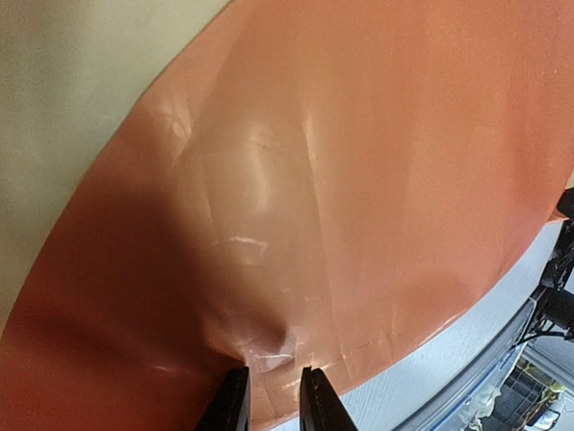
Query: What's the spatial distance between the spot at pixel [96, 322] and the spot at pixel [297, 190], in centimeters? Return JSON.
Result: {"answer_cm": 5.7}
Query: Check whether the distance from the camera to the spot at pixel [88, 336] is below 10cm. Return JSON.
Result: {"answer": true}
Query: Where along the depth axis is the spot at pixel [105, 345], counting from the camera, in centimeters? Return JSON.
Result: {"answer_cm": 6.5}
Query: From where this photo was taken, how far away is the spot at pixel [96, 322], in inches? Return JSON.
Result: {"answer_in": 2.5}
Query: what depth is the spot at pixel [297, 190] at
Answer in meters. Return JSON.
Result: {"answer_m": 0.079}
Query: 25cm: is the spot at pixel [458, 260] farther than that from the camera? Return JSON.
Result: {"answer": false}
